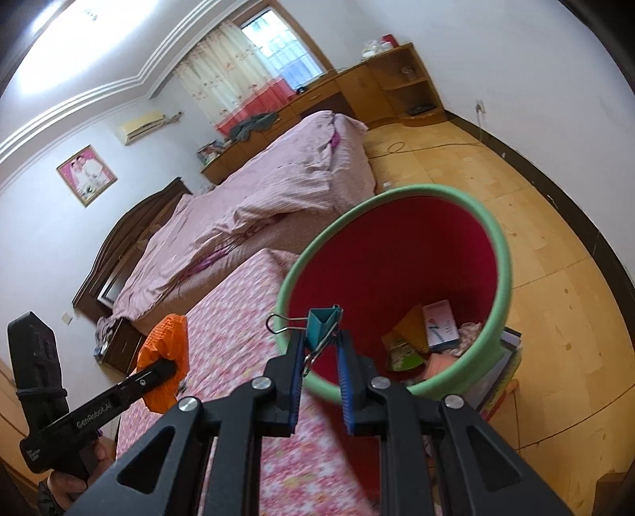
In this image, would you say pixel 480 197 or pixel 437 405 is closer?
pixel 437 405

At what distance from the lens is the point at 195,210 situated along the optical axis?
207.4 centimetres

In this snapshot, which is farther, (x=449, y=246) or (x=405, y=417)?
(x=449, y=246)

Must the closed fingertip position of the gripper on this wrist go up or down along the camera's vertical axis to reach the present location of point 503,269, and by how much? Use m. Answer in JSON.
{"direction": "up", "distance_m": 0.042}

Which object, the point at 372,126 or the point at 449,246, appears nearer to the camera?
the point at 449,246

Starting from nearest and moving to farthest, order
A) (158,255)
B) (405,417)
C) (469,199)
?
(405,417) < (469,199) < (158,255)

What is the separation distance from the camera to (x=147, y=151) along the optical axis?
2.299 m

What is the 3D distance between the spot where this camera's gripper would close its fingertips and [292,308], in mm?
150

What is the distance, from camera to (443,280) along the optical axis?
1.138ft

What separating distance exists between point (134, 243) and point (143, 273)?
1.922 feet

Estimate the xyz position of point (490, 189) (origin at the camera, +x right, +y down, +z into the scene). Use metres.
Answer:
(0.854, -0.429, 0.930)

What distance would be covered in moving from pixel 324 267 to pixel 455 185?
1.161 metres

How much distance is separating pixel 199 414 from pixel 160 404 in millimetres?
139

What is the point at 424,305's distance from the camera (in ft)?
1.314

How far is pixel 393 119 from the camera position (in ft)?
7.267

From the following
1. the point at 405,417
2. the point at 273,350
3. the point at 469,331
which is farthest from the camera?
the point at 469,331

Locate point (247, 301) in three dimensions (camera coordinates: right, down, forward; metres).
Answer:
(-0.106, 0.038, 0.355)

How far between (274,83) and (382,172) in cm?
215.7

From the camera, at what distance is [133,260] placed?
6.221 feet

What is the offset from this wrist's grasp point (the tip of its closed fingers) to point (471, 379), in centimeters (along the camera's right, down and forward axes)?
(10.6, 3.6, 0.6)

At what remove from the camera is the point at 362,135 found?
6.048 feet

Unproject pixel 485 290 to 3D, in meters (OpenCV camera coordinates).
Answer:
(0.213, 0.019, 0.256)

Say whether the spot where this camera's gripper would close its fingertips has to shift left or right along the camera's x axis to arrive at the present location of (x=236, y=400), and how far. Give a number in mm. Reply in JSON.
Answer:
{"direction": "left", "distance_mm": 27}

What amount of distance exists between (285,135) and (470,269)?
6.814ft

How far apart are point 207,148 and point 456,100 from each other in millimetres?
3350

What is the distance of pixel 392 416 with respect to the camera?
0.061 meters

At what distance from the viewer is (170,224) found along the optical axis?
7.083 ft
